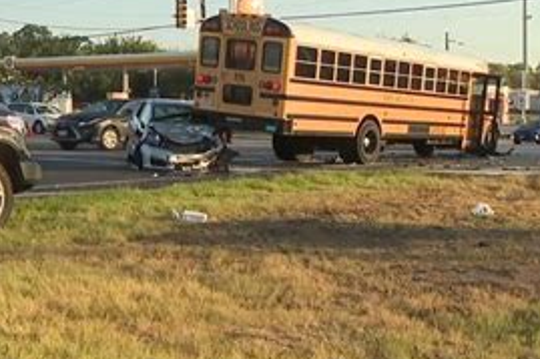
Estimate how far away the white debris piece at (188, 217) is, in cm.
1171.1
